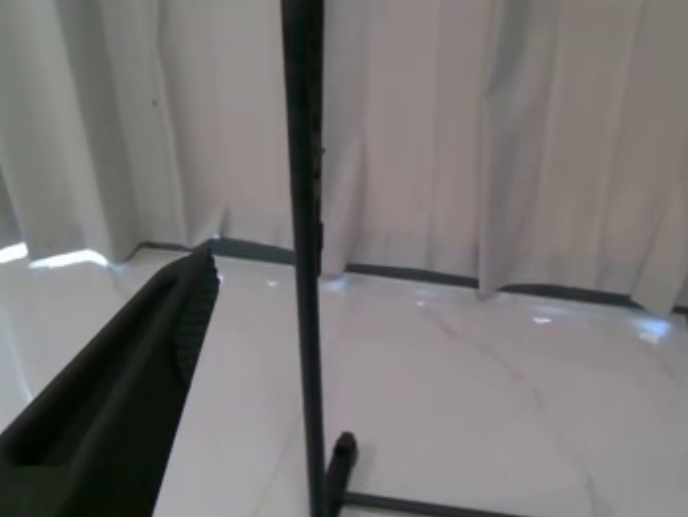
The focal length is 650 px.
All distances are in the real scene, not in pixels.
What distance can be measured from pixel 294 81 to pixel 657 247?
1.112 meters

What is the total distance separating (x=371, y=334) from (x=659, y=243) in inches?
26.78

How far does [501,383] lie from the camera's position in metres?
1.249

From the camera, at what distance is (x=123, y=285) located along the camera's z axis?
1.549 m

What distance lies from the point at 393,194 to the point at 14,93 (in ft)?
2.832

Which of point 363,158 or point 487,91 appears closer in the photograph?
point 487,91

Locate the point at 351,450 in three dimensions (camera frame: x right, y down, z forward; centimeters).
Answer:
(1.5, 32.2, 106.0)

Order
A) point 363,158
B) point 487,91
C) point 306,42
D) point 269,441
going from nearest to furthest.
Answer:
1. point 306,42
2. point 269,441
3. point 487,91
4. point 363,158

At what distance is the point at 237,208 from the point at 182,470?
763mm

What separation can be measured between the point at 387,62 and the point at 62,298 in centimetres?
89.7

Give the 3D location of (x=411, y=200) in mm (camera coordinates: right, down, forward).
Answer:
(162, -136, 1515)

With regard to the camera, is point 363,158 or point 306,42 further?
point 363,158

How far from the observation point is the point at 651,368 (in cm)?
128.1

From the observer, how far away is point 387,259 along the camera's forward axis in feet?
5.262

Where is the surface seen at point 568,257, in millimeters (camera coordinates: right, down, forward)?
(537, -2, 1482)

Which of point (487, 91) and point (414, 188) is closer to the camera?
point (487, 91)

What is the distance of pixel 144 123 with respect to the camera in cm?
157.2

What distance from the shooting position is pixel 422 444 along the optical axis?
110.5 centimetres

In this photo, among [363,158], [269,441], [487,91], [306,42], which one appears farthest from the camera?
[363,158]

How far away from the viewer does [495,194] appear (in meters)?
1.405

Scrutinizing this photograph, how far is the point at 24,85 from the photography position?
1493mm

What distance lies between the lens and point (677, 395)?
1.205m

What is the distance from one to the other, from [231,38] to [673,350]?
1.179 metres
